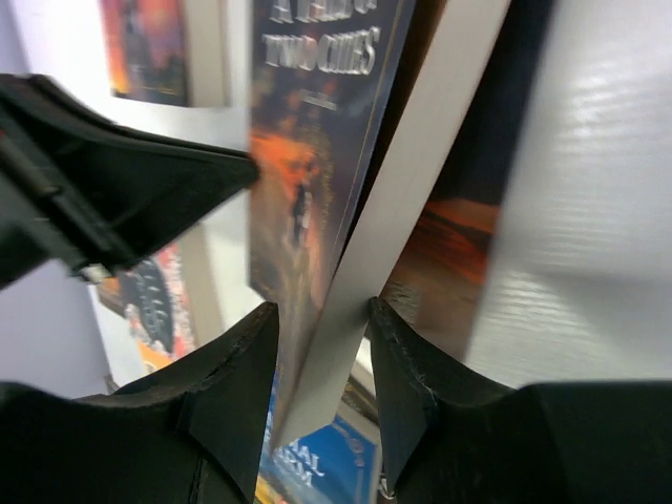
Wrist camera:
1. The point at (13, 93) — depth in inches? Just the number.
6.7
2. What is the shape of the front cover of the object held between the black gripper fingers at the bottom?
The front cover is rectangular.
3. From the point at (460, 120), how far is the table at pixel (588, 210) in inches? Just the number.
2.0
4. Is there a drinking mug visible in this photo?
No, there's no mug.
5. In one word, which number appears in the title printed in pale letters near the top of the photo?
Two
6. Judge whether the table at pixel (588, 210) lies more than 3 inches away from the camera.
yep
